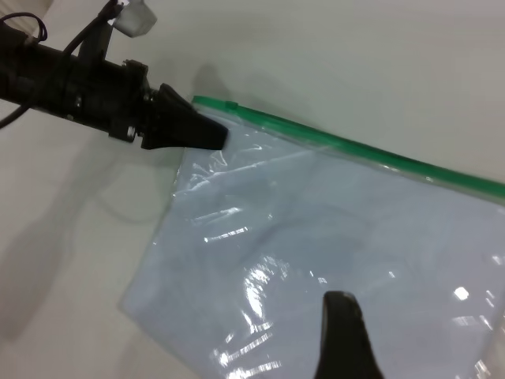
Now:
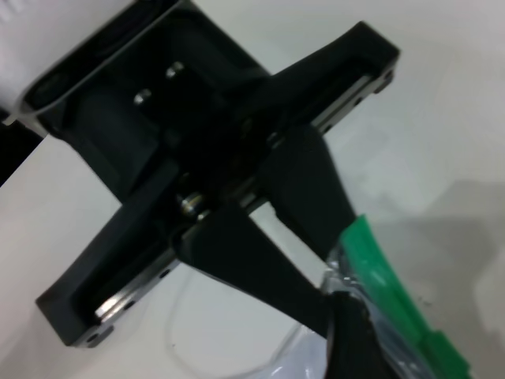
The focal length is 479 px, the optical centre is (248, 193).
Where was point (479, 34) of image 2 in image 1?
[249, 45]
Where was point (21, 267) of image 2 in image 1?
out of view
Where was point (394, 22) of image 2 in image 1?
[202, 45]
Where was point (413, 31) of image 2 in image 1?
[214, 49]
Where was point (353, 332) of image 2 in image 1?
on the gripper
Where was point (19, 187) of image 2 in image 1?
out of view
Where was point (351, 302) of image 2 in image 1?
on the gripper
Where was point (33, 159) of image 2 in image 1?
out of view
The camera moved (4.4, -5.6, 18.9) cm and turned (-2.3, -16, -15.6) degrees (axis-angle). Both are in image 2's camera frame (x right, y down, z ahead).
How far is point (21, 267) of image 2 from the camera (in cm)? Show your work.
Match in image 1: out of view, so can't triangulate
Estimated depth ≈ 51.5 cm
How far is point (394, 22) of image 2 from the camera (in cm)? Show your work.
Match in image 1: (202, 45)
Lens distortion: small
With the camera's turn undone = (202, 45) rotated by (2.3, 16, 15.6) degrees = (382, 31)
Shift in x = 382 − 394 = -12 px
Pixels from centre = 382 − 248 = 134 px
Depth = (focal length × move right − pixels from centre × move ahead) / shift = (479 × 4.4 − 134 × 18.9) / (-12) = (2107.6 − 2532.6) / (-12) = -425 / (-12) = 35.4 cm
